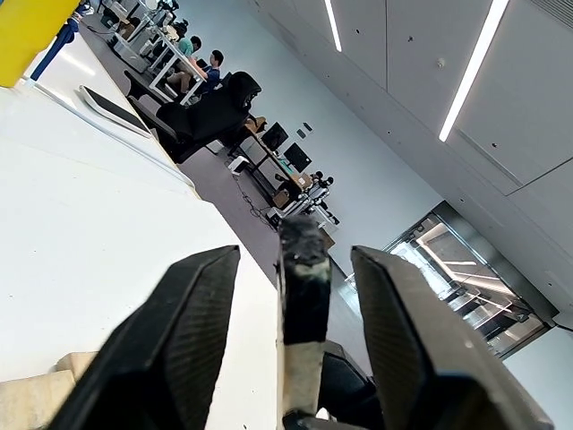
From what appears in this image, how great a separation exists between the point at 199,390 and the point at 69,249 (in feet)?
1.016

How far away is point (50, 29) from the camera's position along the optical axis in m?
0.371

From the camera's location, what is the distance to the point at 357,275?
0.089 m

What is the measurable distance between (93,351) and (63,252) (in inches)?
4.54

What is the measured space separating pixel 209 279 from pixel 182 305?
0.045ft

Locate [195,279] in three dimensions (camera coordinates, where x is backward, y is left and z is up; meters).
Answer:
(-0.068, 0.024, -0.011)

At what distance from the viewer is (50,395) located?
0.170 meters

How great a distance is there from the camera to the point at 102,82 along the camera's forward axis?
729 millimetres

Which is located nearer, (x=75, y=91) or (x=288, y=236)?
(x=288, y=236)

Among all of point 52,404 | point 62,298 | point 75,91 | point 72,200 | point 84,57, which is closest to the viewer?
point 52,404

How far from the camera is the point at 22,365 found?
0.621 ft

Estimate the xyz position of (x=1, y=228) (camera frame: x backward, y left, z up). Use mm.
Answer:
(-246, 268, 5)

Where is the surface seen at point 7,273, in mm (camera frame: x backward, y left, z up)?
(-224, 238, -33)

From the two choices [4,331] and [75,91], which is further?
[75,91]

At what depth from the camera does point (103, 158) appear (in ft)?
1.535

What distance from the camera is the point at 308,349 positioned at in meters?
0.089

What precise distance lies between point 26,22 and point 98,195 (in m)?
0.245

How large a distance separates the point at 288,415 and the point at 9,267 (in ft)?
0.906

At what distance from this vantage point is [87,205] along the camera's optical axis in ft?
1.171

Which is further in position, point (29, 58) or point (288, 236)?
point (29, 58)

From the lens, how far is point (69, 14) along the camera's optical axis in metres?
0.373

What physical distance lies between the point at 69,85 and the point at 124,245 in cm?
45.1

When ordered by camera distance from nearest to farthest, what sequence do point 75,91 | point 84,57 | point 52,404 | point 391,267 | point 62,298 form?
point 391,267 < point 52,404 < point 62,298 < point 75,91 < point 84,57
